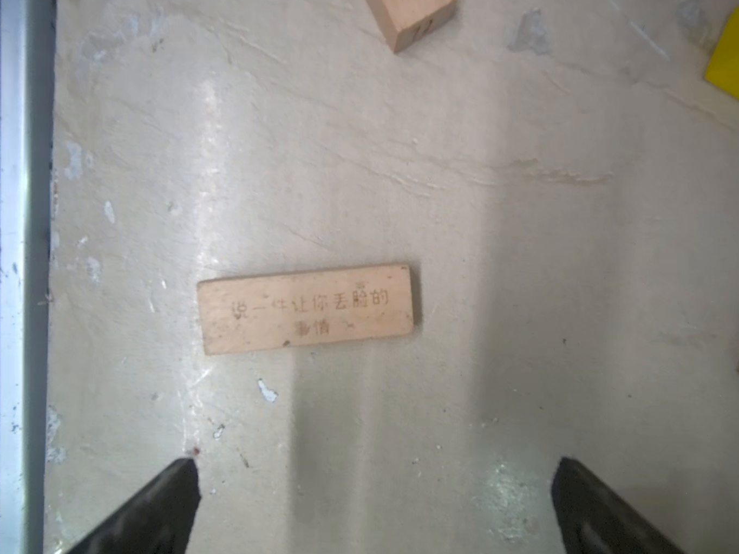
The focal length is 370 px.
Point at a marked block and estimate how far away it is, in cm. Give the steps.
Position in the image: (279, 311)
Edge pixels: (200, 318), (411, 298)
Span in the image = √((411 − 200)² + (318 − 298)²) = 212 px
Real span ≈ 7.5 cm
Distance = focal length × real span ÷ span in the image = 370 × 7.5 ÷ 212 = 13.1 cm
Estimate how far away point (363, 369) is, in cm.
14.8
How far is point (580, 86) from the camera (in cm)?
14.7
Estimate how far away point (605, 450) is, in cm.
15.9
